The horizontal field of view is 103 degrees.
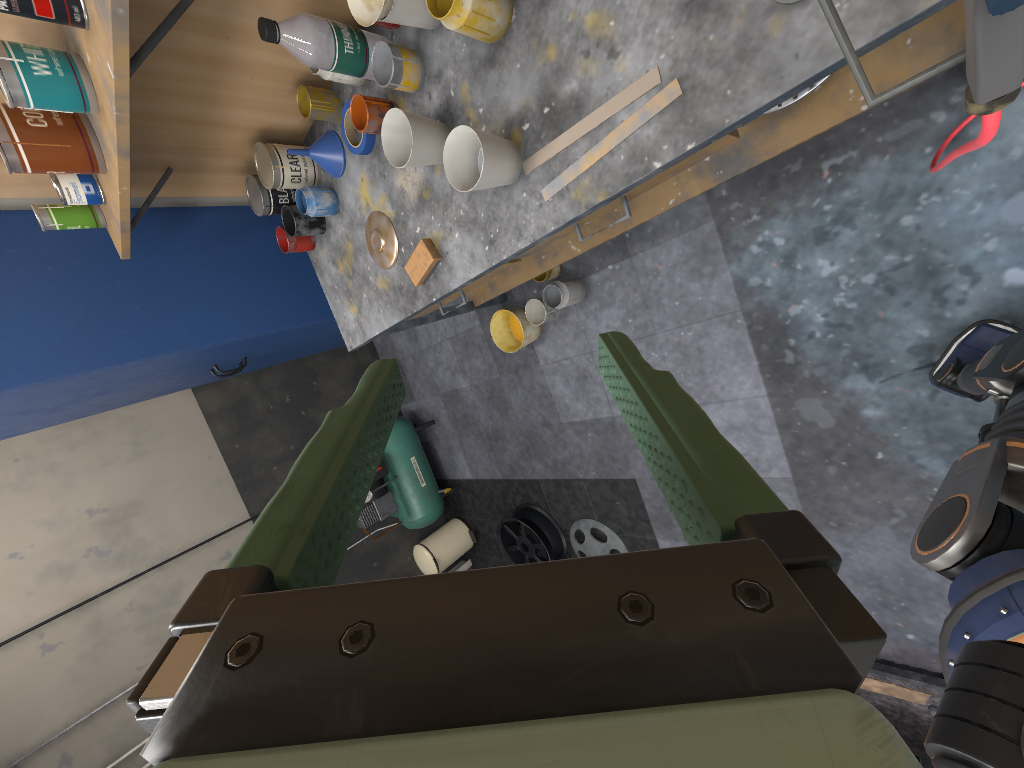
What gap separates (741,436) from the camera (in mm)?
1452

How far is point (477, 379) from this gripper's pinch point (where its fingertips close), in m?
2.160

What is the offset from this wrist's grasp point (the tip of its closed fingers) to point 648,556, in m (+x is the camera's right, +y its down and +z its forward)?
(0.025, 0.034, -0.108)

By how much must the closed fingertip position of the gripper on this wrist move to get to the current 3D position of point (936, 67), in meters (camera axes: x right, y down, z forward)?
(0.312, -0.221, 0.127)

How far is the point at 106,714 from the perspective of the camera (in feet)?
5.941

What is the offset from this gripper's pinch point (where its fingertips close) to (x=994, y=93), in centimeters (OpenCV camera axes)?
(33.4, -19.0, 11.0)

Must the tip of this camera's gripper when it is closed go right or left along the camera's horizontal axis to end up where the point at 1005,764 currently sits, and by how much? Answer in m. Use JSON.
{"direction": "right", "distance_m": 0.264}

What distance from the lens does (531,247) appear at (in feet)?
2.702

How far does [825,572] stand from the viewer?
6.6 cm

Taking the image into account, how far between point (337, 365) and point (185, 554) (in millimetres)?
1297

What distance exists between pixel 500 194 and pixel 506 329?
1.176 metres

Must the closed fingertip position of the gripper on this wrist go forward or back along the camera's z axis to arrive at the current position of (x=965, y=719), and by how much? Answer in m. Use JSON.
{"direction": "forward", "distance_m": 0.071}

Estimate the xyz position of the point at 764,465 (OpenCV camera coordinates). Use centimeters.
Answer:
(88.6, 28.6, 143.3)

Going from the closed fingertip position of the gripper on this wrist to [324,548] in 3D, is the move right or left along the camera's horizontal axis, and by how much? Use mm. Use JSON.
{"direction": "left", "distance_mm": 36}

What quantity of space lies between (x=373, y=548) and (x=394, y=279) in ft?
7.182

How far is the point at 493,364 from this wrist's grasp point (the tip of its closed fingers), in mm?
2026

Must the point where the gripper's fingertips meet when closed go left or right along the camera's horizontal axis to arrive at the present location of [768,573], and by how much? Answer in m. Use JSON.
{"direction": "right", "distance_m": 0.040}

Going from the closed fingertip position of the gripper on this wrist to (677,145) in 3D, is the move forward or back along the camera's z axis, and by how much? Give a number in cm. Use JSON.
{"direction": "forward", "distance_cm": 40.3}

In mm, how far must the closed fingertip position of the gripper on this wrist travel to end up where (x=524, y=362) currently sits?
1870

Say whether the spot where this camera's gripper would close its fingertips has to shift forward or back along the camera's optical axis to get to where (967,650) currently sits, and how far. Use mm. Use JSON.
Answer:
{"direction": "forward", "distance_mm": 99}
